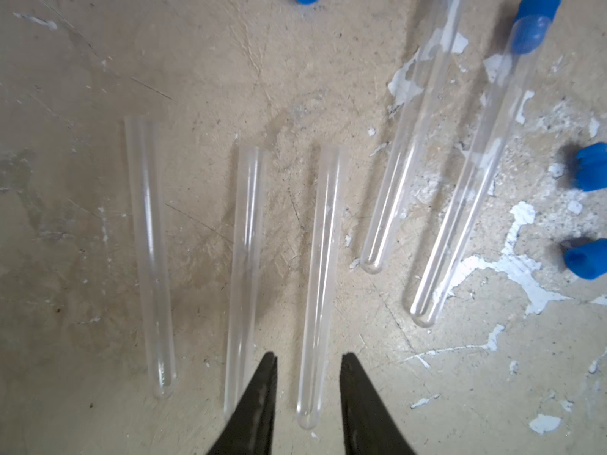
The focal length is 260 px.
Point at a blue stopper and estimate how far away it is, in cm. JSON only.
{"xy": [592, 259], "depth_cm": 12.8}
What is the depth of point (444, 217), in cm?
14.2
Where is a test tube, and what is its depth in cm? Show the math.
Location: (425, 89)
Edge pixels: (396, 131), (424, 139)
Size in the image = sqrt((424 - 396)^2 + (139 - 131)^2) = 29 px
True size: about 1.6 cm
Depth = focal length * true size / size in the image = 260 * 1.6 / 29 = 14.3 cm
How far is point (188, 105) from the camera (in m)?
0.142
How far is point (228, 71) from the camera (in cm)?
13.9
